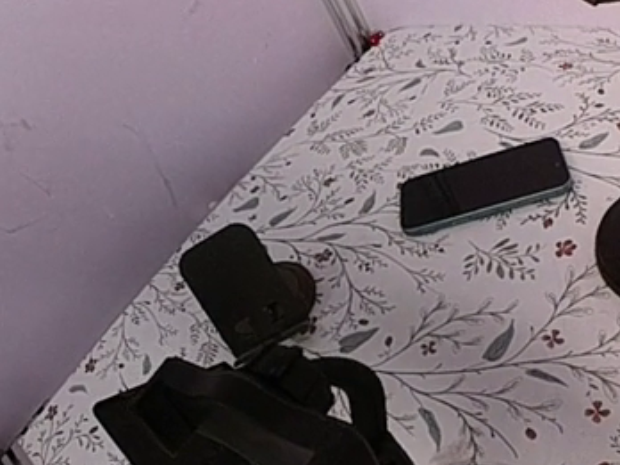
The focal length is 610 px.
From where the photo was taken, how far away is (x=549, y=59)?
0.60 metres

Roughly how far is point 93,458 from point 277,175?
351 mm

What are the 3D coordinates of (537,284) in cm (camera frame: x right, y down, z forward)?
(15.9, 3.4, 40.4)

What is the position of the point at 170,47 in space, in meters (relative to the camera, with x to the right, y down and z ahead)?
(-0.165, -0.220, 0.686)

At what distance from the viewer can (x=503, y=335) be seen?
387mm

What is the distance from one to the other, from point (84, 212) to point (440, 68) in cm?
43.5

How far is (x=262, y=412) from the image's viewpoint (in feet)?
0.49

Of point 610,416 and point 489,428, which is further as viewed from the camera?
point 489,428

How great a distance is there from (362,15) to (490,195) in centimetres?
46.6

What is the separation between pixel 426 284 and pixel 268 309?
0.409ft

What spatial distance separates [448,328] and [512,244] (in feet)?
0.28

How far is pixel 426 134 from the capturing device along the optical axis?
593 millimetres

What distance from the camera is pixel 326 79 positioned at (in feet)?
2.80

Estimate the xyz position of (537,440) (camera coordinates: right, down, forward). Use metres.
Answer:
(0.133, 0.120, 0.322)

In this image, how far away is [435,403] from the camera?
14.75 inches

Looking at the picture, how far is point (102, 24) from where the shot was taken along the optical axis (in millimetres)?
623

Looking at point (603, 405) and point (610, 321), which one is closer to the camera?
point (603, 405)

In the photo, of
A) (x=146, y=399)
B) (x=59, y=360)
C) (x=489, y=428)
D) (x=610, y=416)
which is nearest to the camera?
(x=146, y=399)

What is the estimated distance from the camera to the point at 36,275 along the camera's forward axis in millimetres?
623

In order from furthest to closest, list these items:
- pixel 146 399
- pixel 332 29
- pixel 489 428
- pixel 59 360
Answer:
pixel 332 29
pixel 59 360
pixel 489 428
pixel 146 399

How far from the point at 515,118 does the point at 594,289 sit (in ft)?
0.74

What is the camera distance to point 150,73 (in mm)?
676
